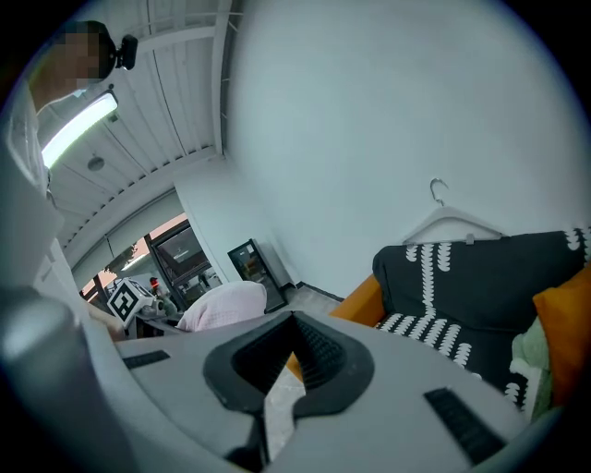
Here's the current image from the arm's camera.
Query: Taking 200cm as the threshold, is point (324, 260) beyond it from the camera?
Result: No
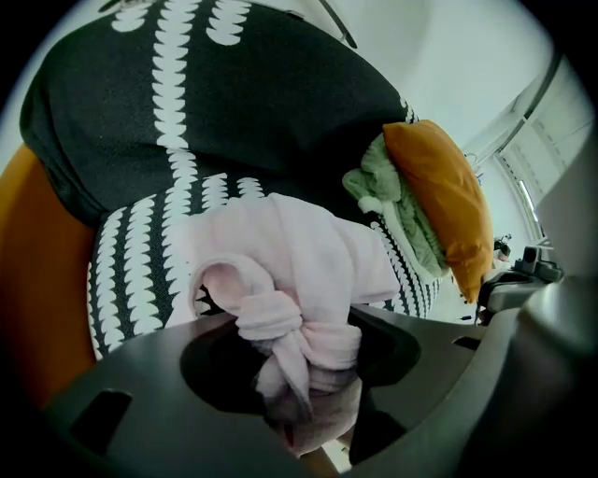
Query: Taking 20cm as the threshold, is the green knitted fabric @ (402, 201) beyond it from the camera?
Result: Yes
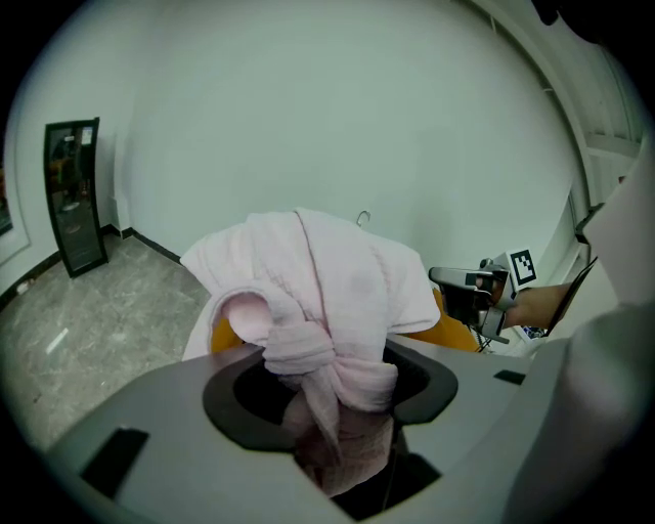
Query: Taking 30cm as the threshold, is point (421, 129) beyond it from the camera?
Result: Yes
